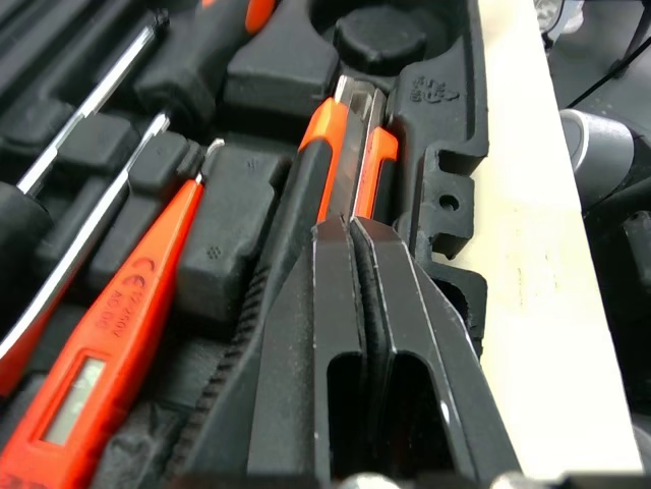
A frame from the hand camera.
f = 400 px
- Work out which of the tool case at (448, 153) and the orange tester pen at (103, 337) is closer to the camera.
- the orange tester pen
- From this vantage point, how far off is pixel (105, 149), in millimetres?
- 117 mm
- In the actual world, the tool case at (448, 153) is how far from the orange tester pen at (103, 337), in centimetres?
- 10.0 cm
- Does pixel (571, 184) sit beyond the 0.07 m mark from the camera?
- yes
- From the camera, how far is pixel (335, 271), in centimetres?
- 7.0 cm
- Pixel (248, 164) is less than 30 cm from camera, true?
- yes
